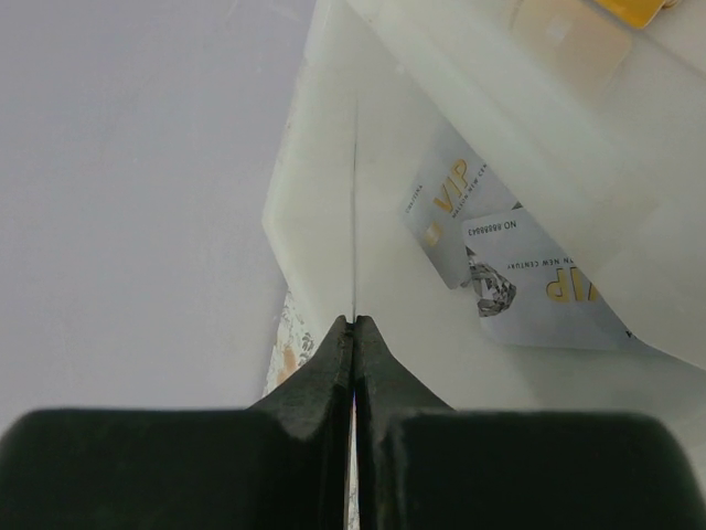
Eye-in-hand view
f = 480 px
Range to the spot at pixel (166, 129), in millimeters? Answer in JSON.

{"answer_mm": 283}

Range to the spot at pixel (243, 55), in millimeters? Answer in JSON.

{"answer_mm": 275}

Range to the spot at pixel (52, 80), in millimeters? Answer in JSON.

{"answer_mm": 239}

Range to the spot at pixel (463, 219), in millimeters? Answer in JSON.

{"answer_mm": 207}

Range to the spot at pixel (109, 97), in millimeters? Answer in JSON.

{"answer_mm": 257}

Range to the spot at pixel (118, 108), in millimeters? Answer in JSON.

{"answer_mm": 263}

